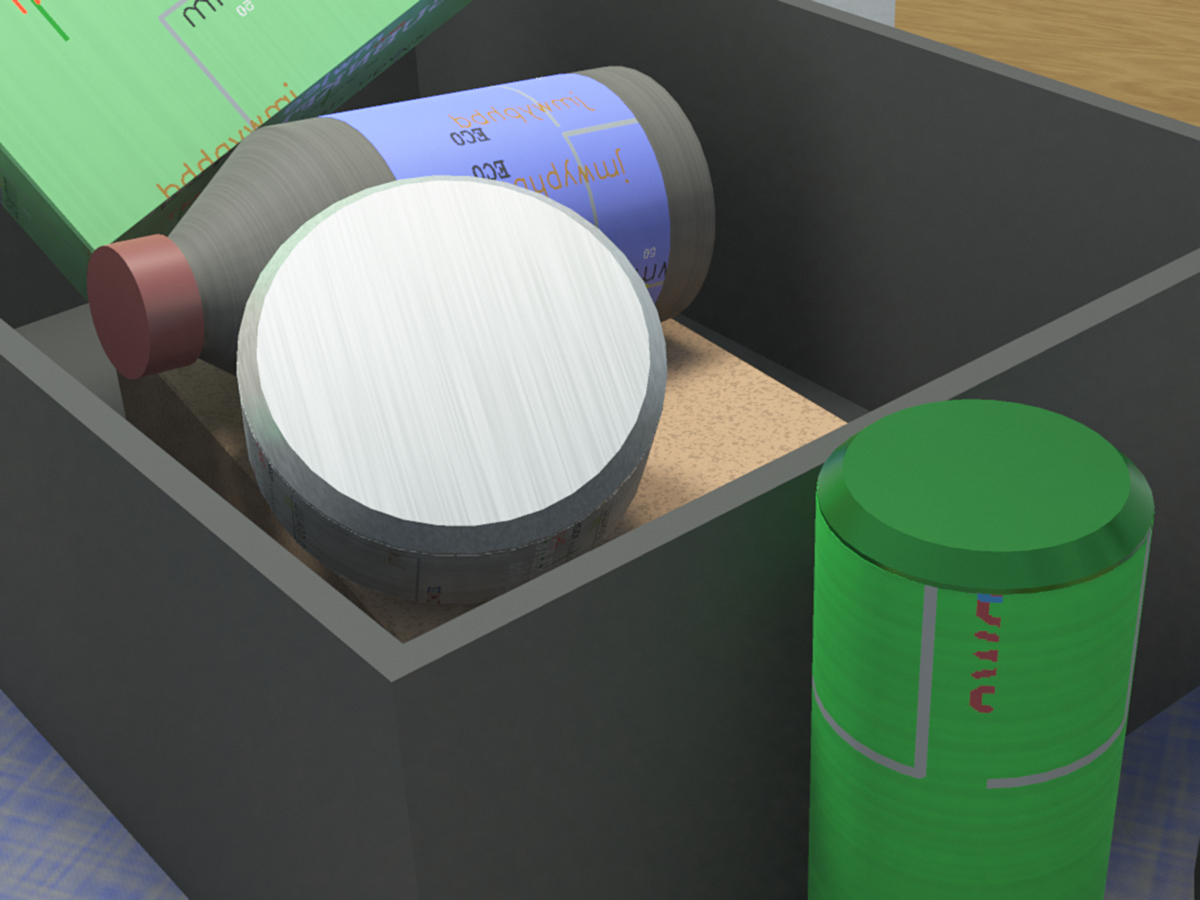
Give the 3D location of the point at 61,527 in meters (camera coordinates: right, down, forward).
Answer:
(-0.110, 0.016, 0.395)

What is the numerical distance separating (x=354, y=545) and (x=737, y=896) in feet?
0.330

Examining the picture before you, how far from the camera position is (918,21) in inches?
114.68

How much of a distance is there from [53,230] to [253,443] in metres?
0.118

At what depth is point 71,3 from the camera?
1.460 ft

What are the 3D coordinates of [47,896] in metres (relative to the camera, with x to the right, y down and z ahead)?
(-0.121, 0.098, 0.424)

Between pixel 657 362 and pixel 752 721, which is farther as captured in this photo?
pixel 657 362

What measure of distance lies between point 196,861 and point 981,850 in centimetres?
17.4

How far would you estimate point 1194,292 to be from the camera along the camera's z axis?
0.395 m

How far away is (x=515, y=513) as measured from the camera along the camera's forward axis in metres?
0.365

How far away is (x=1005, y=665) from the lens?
29.4 centimetres

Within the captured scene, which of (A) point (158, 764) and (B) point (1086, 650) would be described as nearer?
(B) point (1086, 650)

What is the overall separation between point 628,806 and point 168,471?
0.101 metres

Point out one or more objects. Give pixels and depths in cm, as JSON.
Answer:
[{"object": "can", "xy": [449, 387], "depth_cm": 37.5}]

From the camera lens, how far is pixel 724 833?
363 millimetres

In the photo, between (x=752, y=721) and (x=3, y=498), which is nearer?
(x=752, y=721)

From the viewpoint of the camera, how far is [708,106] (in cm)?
58.6

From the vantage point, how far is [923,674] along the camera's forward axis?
0.299 m
